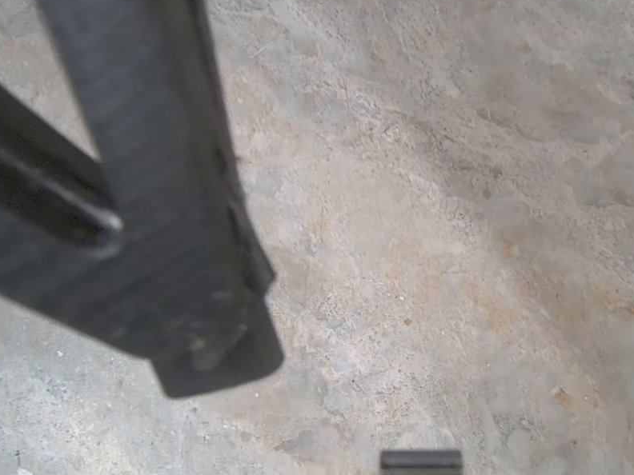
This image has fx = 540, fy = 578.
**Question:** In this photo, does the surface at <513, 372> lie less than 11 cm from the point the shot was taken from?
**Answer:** No

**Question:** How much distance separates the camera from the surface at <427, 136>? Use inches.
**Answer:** 12.3 in

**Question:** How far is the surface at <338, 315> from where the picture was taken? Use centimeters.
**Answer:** 28.4 cm

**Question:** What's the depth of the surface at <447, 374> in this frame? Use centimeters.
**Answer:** 26.7 cm

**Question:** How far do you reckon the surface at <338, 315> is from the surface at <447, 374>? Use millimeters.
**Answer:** 64 mm

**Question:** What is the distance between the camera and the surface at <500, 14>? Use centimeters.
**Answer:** 33.1 cm

